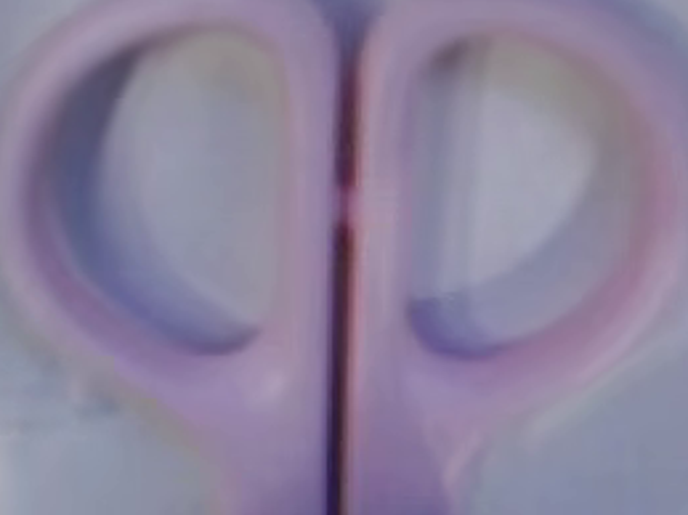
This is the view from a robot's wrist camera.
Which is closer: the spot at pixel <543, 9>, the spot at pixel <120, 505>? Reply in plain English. Of the spot at pixel <543, 9> and the spot at pixel <120, 505>, the camera is closer to the spot at pixel <543, 9>.
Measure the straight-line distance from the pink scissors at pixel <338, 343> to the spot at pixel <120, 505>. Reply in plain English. The segment joining the pink scissors at pixel <338, 343> and the spot at pixel <120, 505> has a length of 0.026 meters.
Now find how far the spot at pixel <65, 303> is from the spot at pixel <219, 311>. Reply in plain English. A straight line from the spot at pixel <219, 311> to the spot at pixel <65, 303> would be 0.013 meters long.
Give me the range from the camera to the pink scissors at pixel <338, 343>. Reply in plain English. From the viewpoint of this photo, the pink scissors at pixel <338, 343> is 0.107 meters away.
